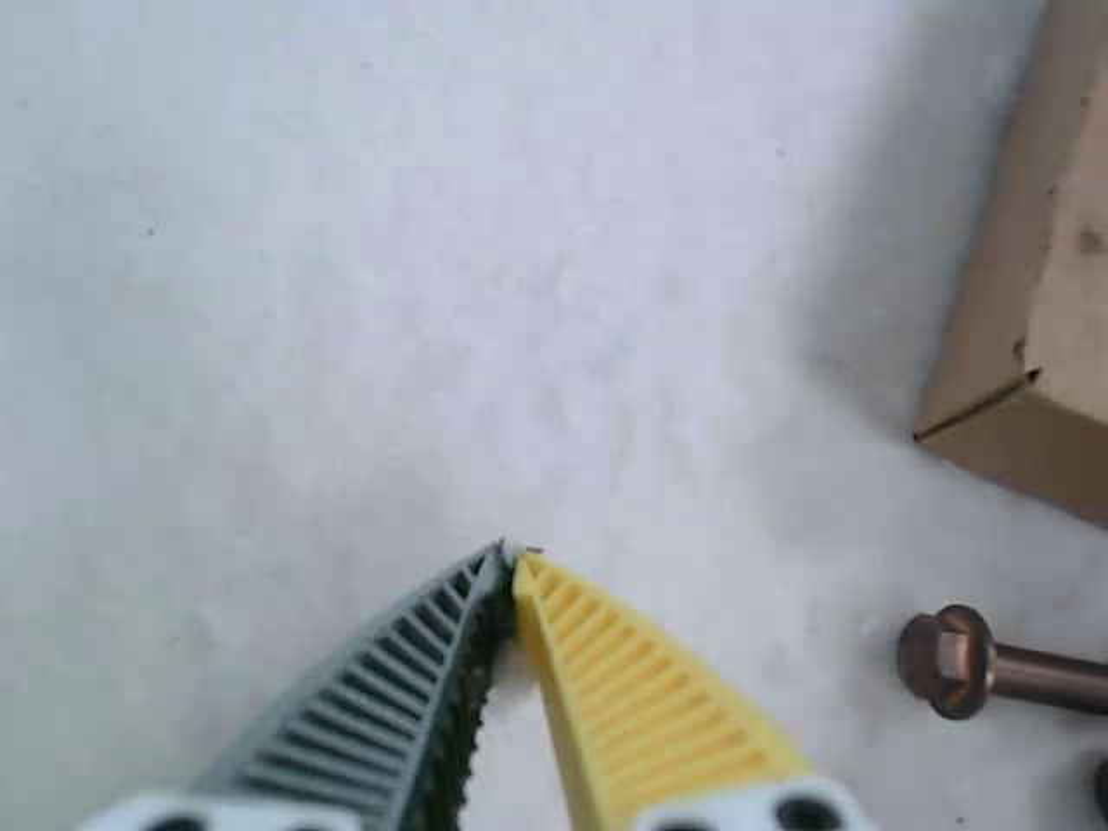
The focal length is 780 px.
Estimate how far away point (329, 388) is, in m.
0.152
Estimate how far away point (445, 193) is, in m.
0.163
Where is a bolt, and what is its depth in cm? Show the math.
Location: (953, 665)
Edges: (897, 663), (1091, 663)
Size in the image = 1091 - 897 = 194 px
True size ≈ 3.5 cm
Distance from the camera = focal length · true size / size in the image = 780 · 3.5 / 194 = 14.1 cm
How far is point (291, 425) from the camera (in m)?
0.150
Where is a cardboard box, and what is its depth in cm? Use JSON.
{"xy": [1017, 397], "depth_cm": 13.1}
